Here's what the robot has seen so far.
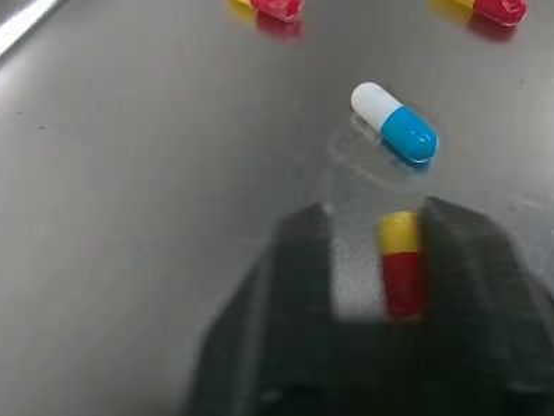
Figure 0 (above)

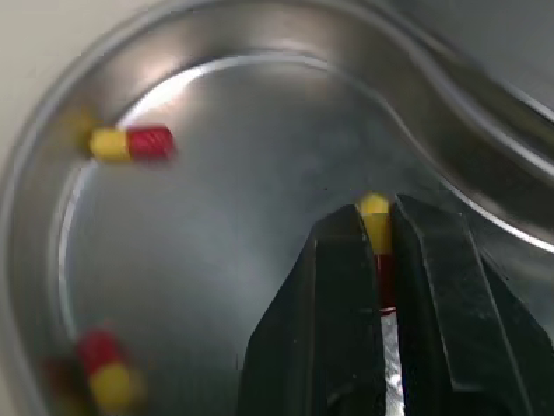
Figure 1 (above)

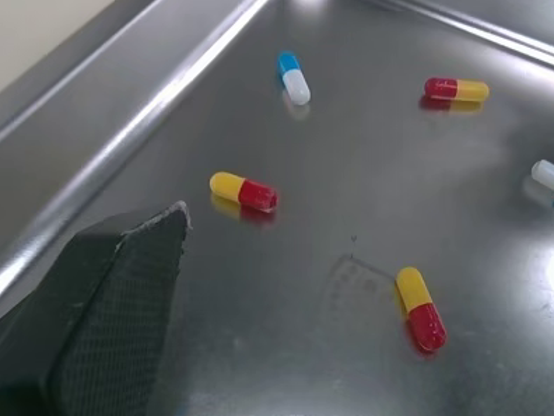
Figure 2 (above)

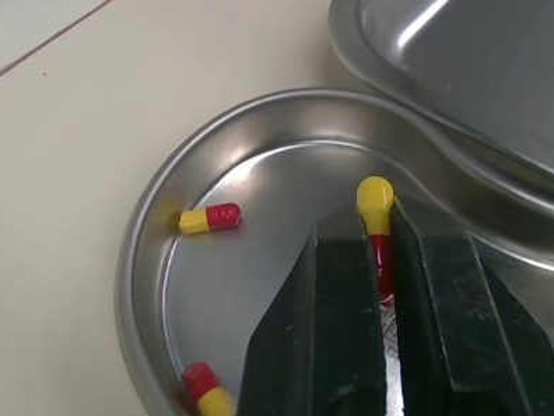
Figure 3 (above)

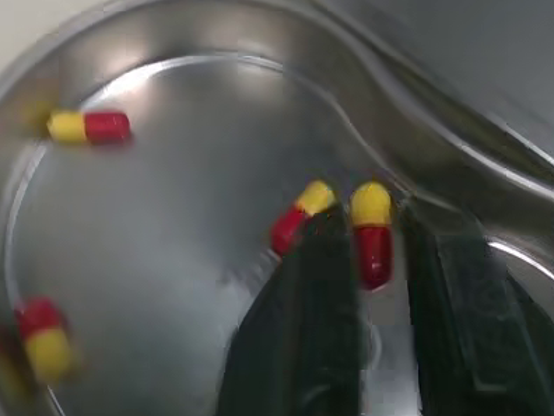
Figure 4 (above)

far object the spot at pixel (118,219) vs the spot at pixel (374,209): The spot at pixel (118,219).
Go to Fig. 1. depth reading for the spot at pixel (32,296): 11.9 cm.
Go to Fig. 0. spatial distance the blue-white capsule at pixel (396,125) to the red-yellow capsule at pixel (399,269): 2.9 cm.
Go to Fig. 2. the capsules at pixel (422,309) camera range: 14.5 cm.
